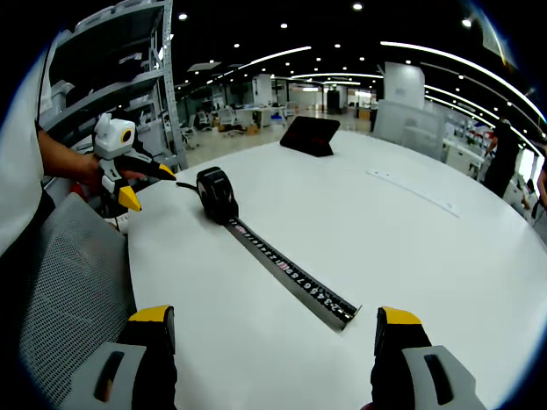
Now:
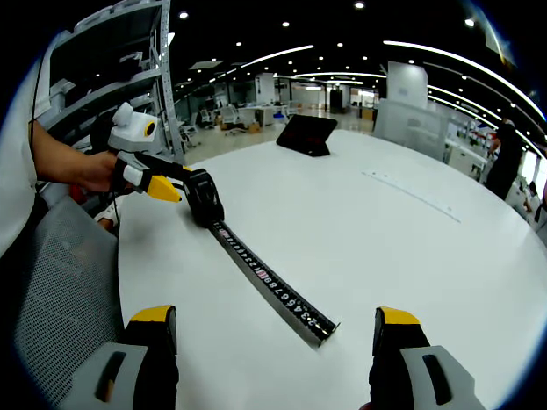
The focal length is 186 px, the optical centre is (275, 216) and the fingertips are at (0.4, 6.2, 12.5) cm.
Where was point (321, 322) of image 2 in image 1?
[343, 307]
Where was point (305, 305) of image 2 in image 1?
[327, 292]
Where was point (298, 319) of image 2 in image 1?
[322, 305]
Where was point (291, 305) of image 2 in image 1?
[314, 293]
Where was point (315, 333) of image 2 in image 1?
[339, 317]
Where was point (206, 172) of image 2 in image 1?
[221, 170]
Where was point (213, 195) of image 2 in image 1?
[229, 192]
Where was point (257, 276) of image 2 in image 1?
[279, 268]
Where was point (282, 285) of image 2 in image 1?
[303, 275]
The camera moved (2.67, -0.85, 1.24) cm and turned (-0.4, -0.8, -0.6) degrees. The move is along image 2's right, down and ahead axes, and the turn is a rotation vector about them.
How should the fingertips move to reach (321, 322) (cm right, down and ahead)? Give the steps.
In image 1: (343, 307)
Lens distortion: too large to triangulate
Depth by eye ~ 15.2 cm
Right of the camera ~ 4.4 cm
Down from the camera ~ 10.0 cm
From the fingertips = (right, down, depth) - fingertips = (4.4, 10.0, 15.2) - (0.4, 6.2, 12.5) = (4.0, 3.8, 2.7) cm
Between the fingers? no
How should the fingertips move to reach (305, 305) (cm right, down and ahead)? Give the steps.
In image 1: (327, 292)
Lens distortion: small
With the camera's turn undone = (327, 292) rotated by (0.4, 0.8, 0.6) degrees = (329, 291)
Shift in x = 329 - 305 = 24 px
Pixels from centre = 329 - 275 = 54 px
Depth = (focal length * move right - pixels from centre * move ahead) / shift = (186 * 2.67 - 54 * 1.24) / 24 = (496.62 - 66.96) / 24 = 429.66 / 24 = 17.9 cm
Right of the camera ~ 3.2 cm
Down from the camera ~ 9.3 cm
From the fingertips = (right, down, depth) - fingertips = (3.2, 9.3, 17.9) - (0.4, 6.2, 12.5) = (2.8, 3.1, 5.4) cm
Between the fingers? no
